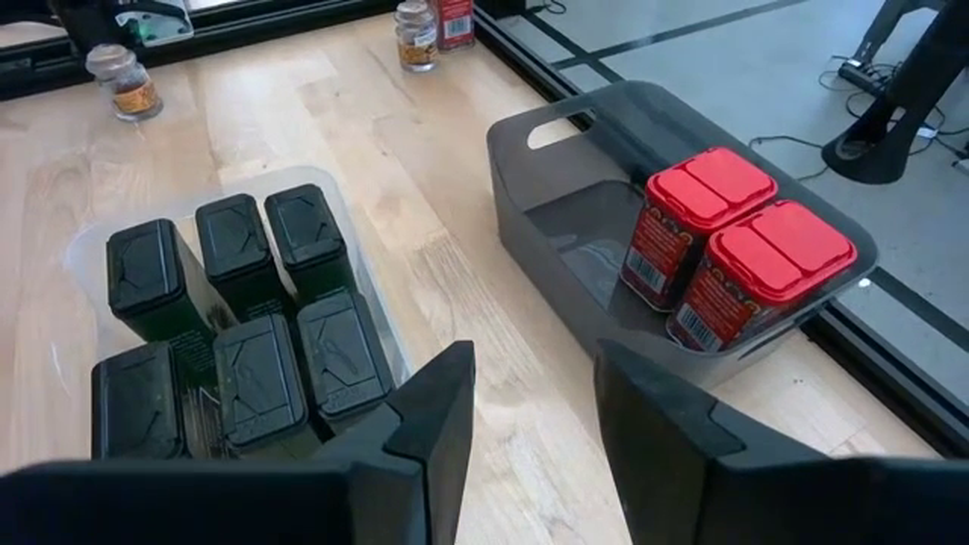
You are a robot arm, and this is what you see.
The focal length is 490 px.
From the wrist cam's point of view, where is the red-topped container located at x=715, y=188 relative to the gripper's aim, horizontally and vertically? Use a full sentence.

Relative to where the gripper currently aims, the red-topped container located at x=715, y=188 lies 11.6 centimeters to the right and 0.5 centimeters up.

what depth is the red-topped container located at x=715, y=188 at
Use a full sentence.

From the viewpoint of this photo, the red-topped container located at x=715, y=188 is 26.9 centimeters away.

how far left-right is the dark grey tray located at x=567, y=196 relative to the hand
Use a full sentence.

To be in line with the dark grey tray located at x=567, y=196, the fingertips should slide 5.3 centimeters to the right.

